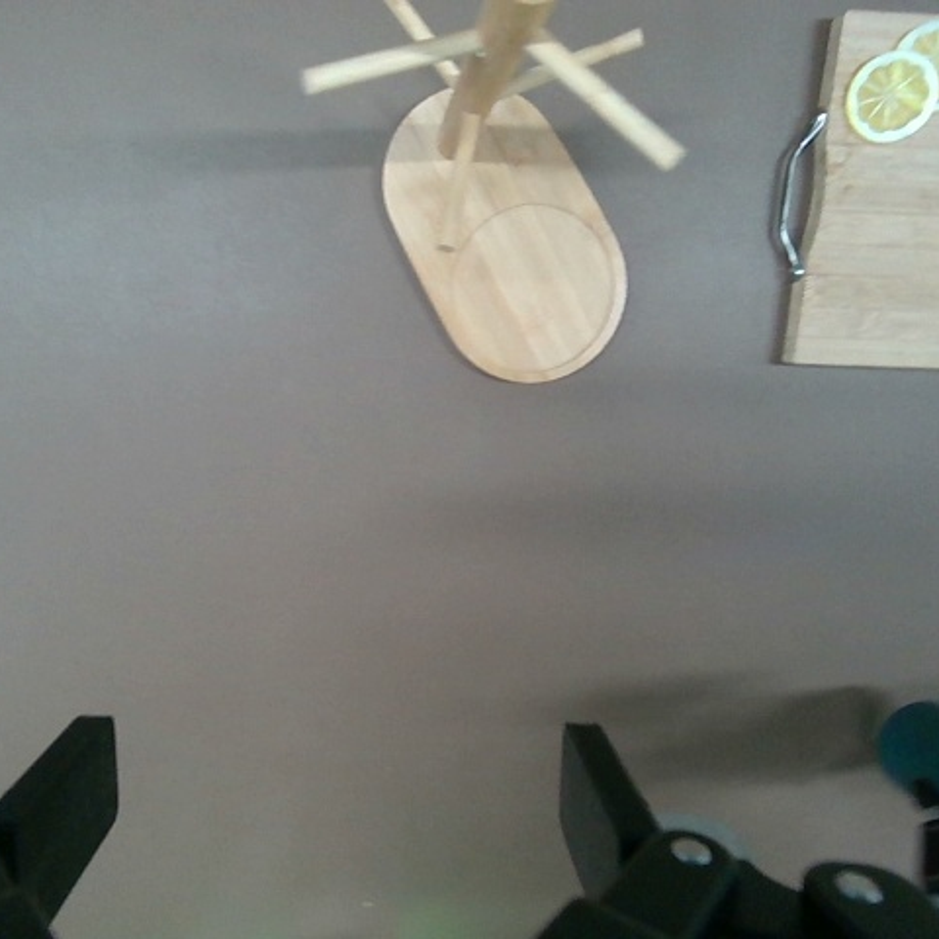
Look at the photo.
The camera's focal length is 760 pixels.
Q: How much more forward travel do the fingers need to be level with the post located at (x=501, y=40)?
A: 15.5 centimetres
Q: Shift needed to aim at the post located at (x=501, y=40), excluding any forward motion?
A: 5.5 centimetres right, 22.4 centimetres up
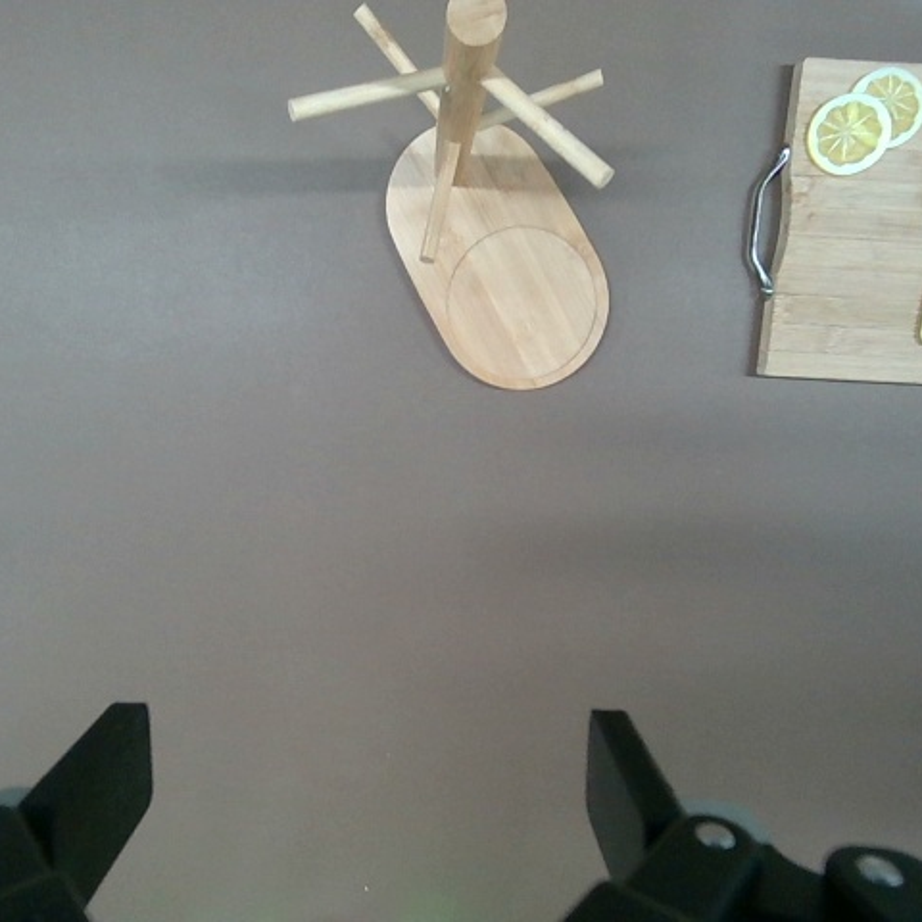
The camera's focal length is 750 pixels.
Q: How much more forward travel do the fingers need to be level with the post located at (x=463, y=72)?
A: 19.0 centimetres
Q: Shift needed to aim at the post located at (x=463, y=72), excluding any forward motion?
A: 3.1 centimetres right, 22.6 centimetres up
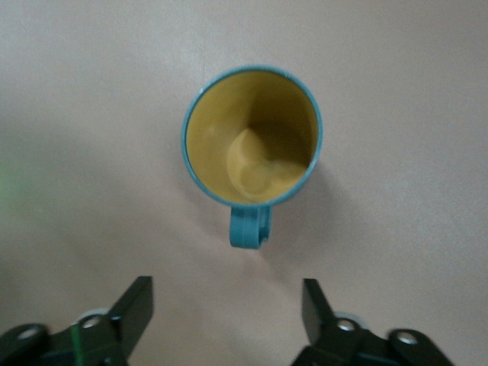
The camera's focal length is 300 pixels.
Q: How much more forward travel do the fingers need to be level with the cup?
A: 10.7 centimetres
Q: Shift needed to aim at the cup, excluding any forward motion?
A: 1.5 centimetres right, 10.0 centimetres up
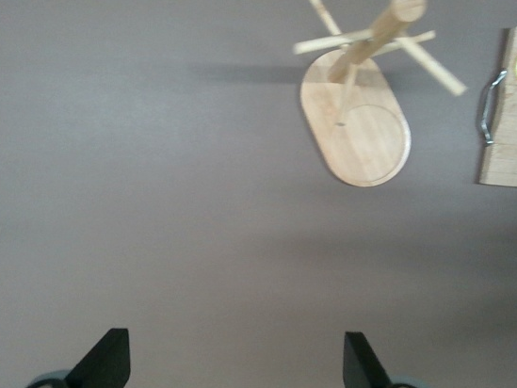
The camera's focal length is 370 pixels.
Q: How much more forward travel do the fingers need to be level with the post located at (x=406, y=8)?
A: 13.6 centimetres
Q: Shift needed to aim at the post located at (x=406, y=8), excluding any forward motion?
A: 12.4 centimetres right, 21.1 centimetres up
